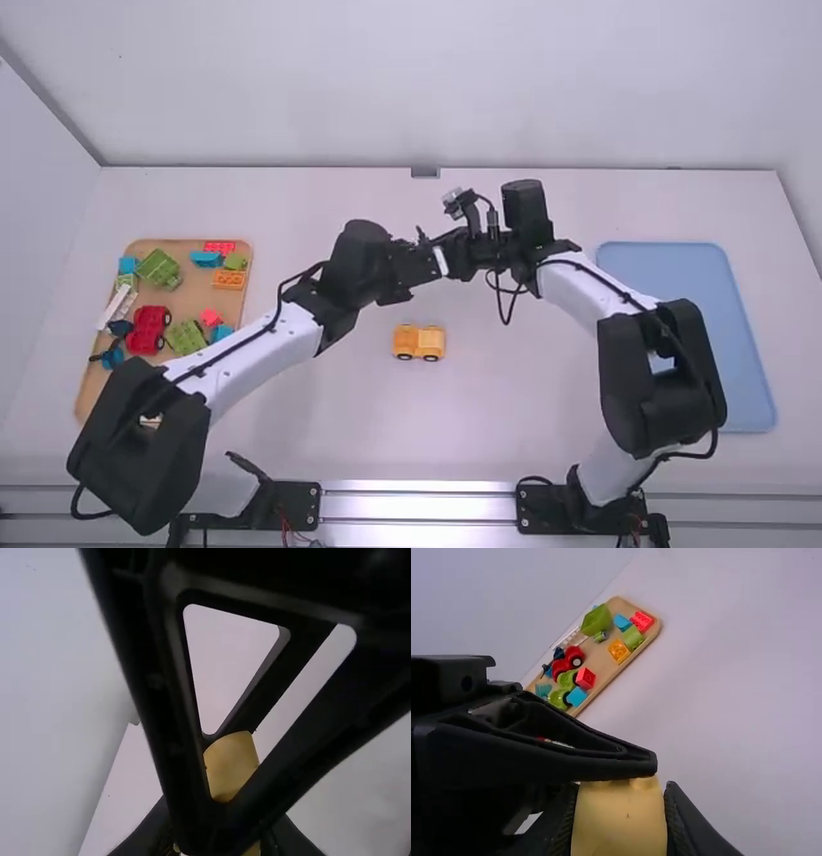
How far are the tips of the gripper jaws from the yellow block at pixel x=231, y=766?
[A] 0.2 inches
[B] 2.0 inches
[C] 1.0 inches
[D] 0.5 inches
Answer: C
